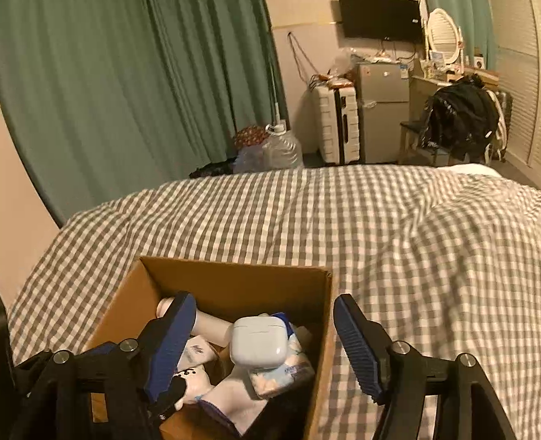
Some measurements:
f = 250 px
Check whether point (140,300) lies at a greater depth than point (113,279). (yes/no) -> No
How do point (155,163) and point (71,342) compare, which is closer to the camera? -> Point (71,342)
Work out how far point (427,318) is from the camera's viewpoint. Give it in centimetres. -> About 21.4 cm
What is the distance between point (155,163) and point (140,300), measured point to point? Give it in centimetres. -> About 148.4 cm
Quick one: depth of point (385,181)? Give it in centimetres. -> About 40.5 cm
